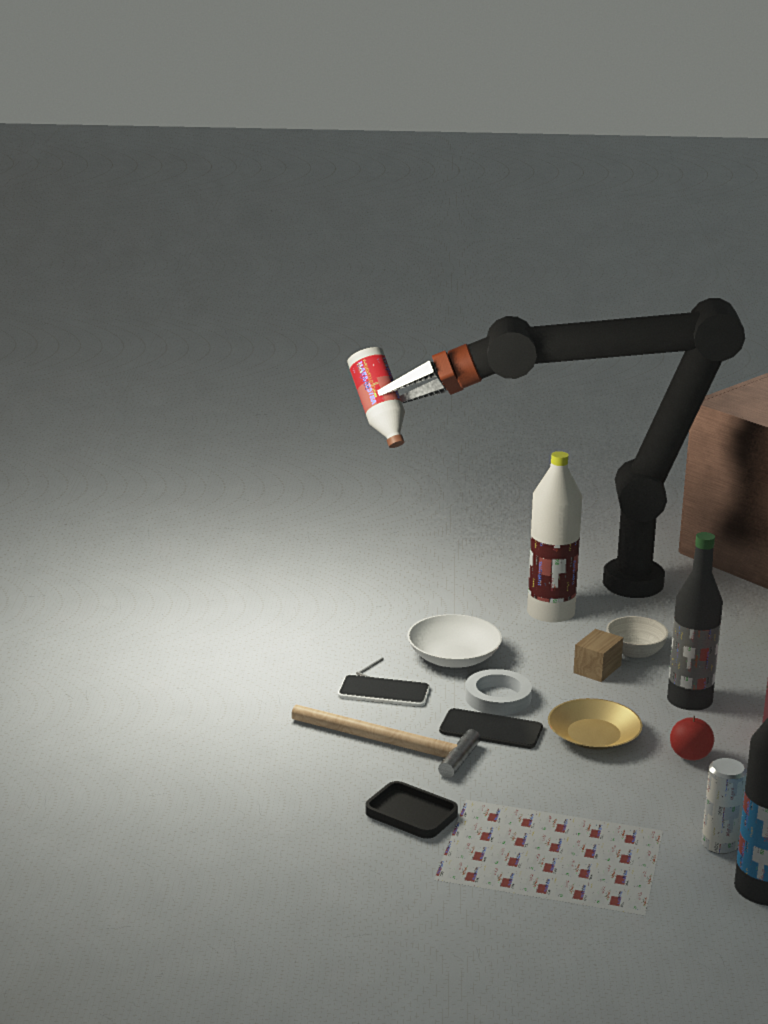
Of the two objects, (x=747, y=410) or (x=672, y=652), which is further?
(x=747, y=410)

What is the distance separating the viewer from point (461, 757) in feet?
8.891

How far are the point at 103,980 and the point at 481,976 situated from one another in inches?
19.22

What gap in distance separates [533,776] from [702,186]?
398.1cm

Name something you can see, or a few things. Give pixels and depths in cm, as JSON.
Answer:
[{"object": "bowl", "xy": [454, 640], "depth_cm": 308.9}, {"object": "can", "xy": [724, 805], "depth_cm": 248.1}]

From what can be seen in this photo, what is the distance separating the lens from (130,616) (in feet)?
10.402

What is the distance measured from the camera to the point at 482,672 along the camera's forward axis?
116.07 inches

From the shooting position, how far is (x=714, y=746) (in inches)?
109.72

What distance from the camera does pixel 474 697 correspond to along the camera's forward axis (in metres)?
2.877

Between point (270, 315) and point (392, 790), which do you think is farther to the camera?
point (270, 315)

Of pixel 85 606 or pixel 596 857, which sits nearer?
pixel 596 857

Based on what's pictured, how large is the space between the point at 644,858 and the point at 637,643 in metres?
0.646

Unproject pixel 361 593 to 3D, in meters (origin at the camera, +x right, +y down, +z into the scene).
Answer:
(-0.042, 0.153, 3.266)

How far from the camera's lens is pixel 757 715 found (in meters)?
2.877

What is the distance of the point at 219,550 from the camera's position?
11.252 ft

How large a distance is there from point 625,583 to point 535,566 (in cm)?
21.0

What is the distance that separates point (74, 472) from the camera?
148.81 inches

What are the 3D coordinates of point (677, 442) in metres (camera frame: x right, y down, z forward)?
(0.531, -0.126, 3.158)
